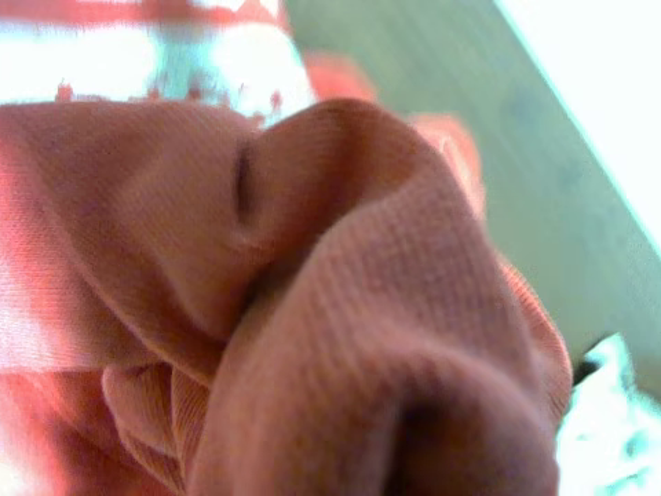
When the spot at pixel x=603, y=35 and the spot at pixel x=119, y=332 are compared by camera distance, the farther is the spot at pixel x=603, y=35.
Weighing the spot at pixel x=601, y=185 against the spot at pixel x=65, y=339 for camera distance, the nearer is the spot at pixel x=65, y=339.
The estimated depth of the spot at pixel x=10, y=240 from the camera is 0.096 meters.
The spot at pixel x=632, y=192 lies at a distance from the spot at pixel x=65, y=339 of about 0.541 meters.
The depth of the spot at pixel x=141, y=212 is 0.087 meters.
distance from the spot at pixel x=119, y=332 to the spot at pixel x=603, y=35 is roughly 0.427 meters
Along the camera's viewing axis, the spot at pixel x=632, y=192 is 0.467 meters out.
